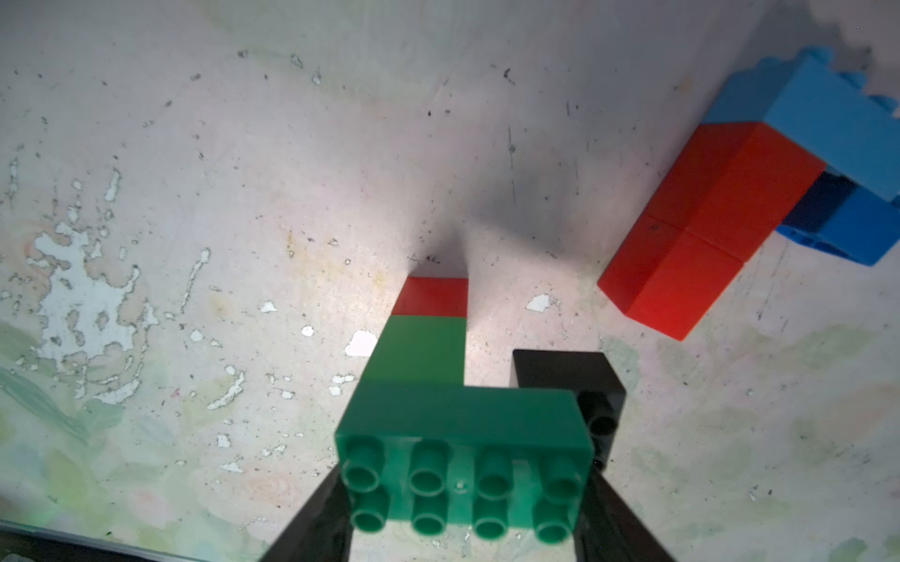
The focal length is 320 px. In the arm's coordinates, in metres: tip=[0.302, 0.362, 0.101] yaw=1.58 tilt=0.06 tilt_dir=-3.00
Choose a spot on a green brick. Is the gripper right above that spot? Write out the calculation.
Green brick: at (461, 455)
Going straight down, the gripper lands at: (456, 471)
Gap right in the picture ≈ 0.000 m
Gap up in the picture ≈ 0.024 m
Picture right, in the arm's axes = (cos(yaw), sin(yaw)) = (cos(1.58), sin(1.58)) = (-0.009, 1.000)
Picture up, in the arm's axes = (-sin(yaw), cos(yaw)) = (-1.000, -0.009)
Move = gap right · picture right + gap up · picture up = 0.000 · (-0.009, 1.000) + 0.024 · (-1.000, -0.009) = (-0.024, 0.000) m
Goal = tip + move = (0.302, 0.362) + (-0.024, 0.000) = (0.278, 0.362) m
Length of the move = √((-0.024)² + 0.000²) = 0.024 m
Lined up (within 0.02 m)? 0.024 ≥ 0.02, so no
